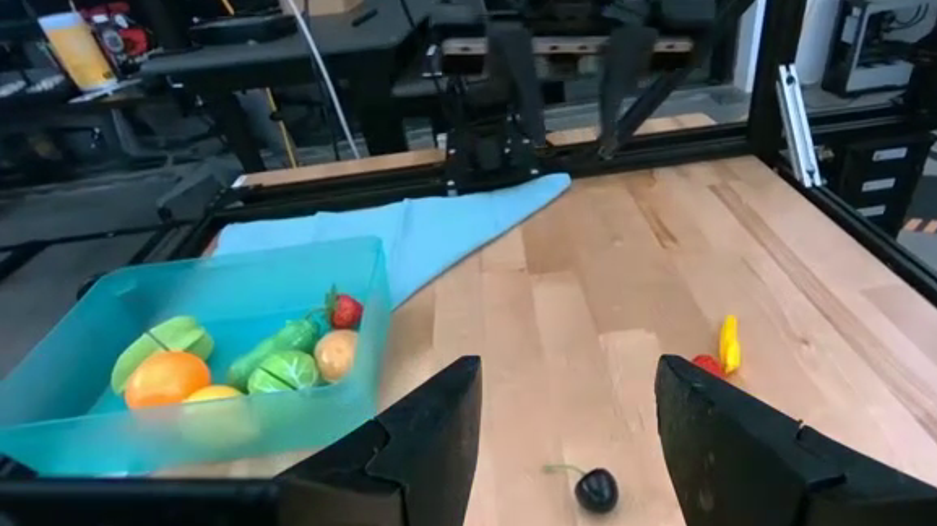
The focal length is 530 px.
Direction to move the gripper sideways, toward the red strawberry at <345, 309>: left.
Horizontal move in the image needed to bring the red strawberry at <345, 309> to the orange at <171, 374>: left.
